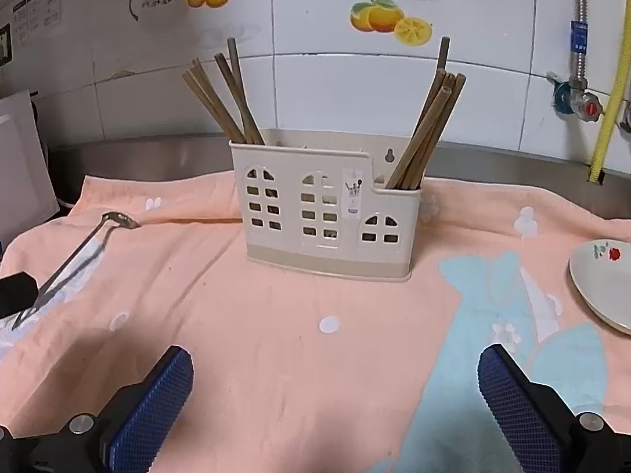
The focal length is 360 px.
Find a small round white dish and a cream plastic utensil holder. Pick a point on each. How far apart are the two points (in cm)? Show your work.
Small round white dish: at (628, 288), depth ≈ 33.5 cm
Cream plastic utensil holder: at (316, 209), depth ≈ 35.1 cm
Gap in the image plane ≈ 40.1 cm
Depth gap = 35.1 - 33.5 = 1.6 cm
Distance = √(gap in the image plane² + depth gap²) = √(40.1² + 1.6²) = 40.1 cm
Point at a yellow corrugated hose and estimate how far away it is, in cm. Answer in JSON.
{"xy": [616, 94], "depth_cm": 32.3}
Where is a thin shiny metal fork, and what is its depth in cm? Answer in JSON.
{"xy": [122, 219], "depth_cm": 44.3}
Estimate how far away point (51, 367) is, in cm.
25.7
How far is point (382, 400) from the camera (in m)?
0.26
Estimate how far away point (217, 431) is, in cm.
23.2
